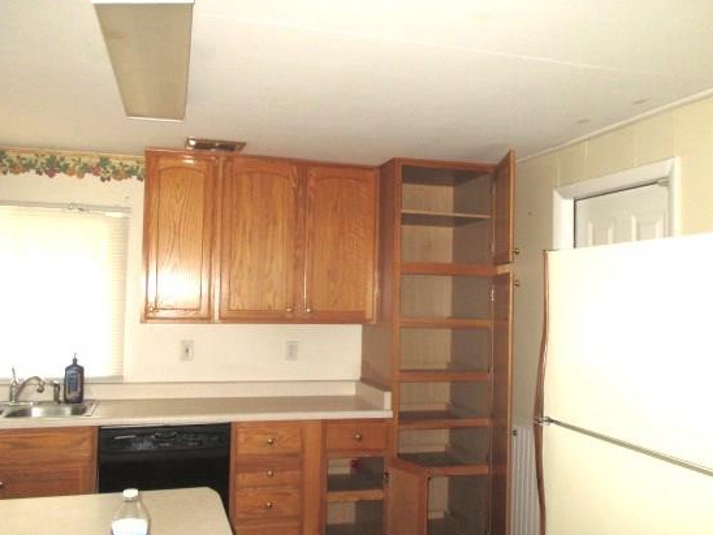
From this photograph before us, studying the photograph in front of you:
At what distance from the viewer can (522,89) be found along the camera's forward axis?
2.22 meters

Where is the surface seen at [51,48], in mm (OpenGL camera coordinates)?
(-936, 670, -1940)

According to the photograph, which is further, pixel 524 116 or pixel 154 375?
pixel 154 375

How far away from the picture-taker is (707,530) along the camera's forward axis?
4.90 ft

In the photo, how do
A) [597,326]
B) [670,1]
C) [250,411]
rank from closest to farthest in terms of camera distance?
[670,1], [597,326], [250,411]

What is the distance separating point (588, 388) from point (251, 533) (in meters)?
1.92

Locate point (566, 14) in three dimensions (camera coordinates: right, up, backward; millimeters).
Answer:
(550, 660, -1644)

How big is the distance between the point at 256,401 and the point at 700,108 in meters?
2.51

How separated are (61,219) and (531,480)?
2808mm

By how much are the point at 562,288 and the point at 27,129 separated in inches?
97.2

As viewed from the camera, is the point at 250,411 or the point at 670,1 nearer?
the point at 670,1

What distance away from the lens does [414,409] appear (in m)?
3.76

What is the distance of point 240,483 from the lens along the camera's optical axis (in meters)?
3.06

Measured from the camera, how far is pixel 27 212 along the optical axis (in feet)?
11.0

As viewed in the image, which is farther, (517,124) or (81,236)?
(81,236)

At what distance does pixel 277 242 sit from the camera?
3420mm

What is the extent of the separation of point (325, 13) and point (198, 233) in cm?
188

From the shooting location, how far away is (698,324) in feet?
5.03

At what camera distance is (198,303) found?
332 cm

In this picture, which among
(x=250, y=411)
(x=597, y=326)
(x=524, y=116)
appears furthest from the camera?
(x=250, y=411)

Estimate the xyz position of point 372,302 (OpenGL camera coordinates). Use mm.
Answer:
(93, -200, -3547)

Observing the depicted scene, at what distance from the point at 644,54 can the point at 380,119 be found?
3.50 feet

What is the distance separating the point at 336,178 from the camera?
3.52m
